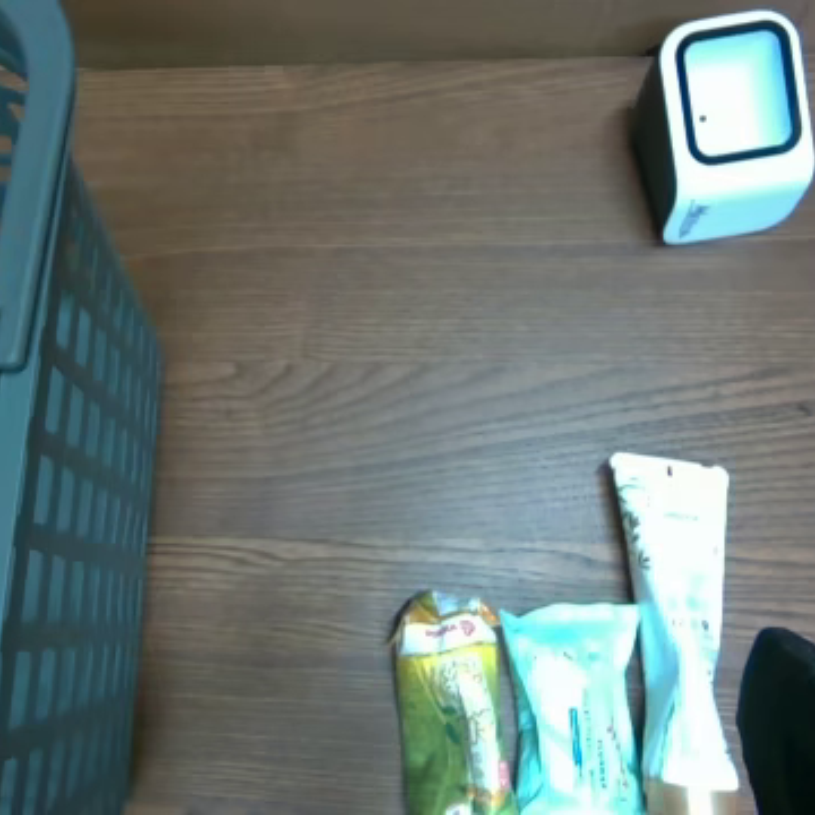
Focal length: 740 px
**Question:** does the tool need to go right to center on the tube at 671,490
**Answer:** yes

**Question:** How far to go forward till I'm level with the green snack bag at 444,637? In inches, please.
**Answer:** I'd say 9.8 inches.

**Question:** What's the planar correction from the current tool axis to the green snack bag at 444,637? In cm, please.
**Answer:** Move 5.9 centimetres to the right and 23.0 centimetres down.

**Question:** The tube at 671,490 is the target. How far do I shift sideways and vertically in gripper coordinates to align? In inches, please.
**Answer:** The alignment correction needed for the tube at 671,490 in the gripper's own frame is 8.0 inches to the right and 6.8 inches down.

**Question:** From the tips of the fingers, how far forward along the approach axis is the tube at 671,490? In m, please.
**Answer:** About 0.315 metres.

